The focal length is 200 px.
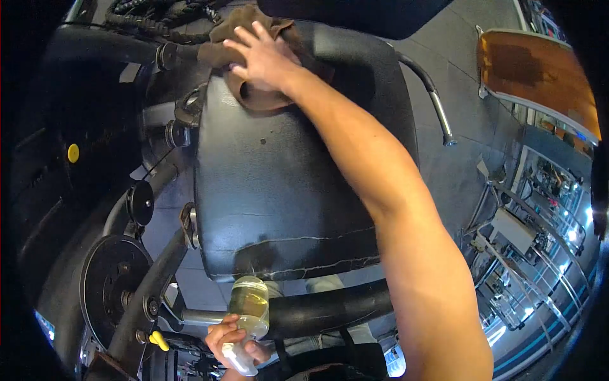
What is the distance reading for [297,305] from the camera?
58.8cm

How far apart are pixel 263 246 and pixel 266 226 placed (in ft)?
0.132

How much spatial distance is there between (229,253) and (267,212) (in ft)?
0.357

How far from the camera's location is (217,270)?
0.335 metres

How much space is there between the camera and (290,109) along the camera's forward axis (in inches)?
12.63

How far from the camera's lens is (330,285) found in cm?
64.2

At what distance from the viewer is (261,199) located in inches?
12.80

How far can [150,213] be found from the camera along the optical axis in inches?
16.23

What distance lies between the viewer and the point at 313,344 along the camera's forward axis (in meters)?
0.407

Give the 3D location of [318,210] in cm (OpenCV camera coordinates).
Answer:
(2.0, 3.7, 35.4)

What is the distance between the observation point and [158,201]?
0.788 m

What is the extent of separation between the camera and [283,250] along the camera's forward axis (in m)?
0.350

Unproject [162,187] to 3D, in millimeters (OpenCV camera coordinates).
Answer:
(-739, -12, 798)

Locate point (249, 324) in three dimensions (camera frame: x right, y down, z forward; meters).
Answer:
(-0.090, 0.208, 0.242)

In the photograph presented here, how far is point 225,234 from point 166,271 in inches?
10.99
